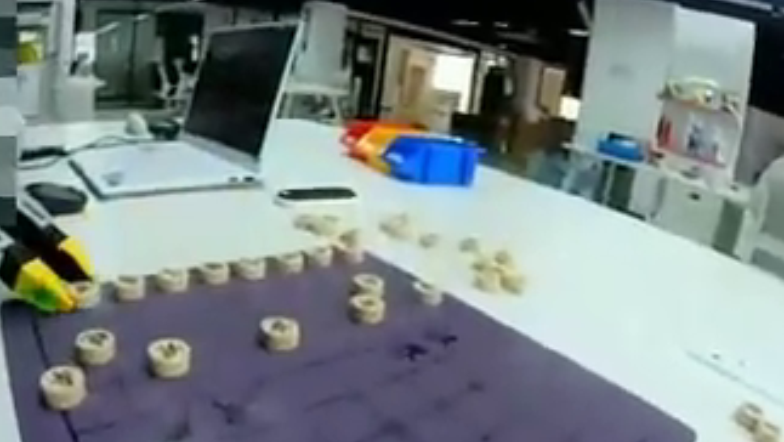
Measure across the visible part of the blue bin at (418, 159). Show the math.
Physical size ≈ 18.3 cm
Opposite edges: (384, 157), (476, 164)
Size in pixels = √((476 − 384)² + (164 − 157)²) = 92 px
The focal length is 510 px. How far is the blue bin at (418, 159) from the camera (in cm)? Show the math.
Depth = focal length × physical size / size in pixels = 510 × 18.3 / 92 = 101.4 cm
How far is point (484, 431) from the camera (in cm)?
28.0
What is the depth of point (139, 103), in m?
5.233
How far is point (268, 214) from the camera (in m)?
0.642
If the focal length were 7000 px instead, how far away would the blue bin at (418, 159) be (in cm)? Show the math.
Depth = focal length × physical size / size in pixels = 7000 × 18.3 / 92 = 1392.4 cm
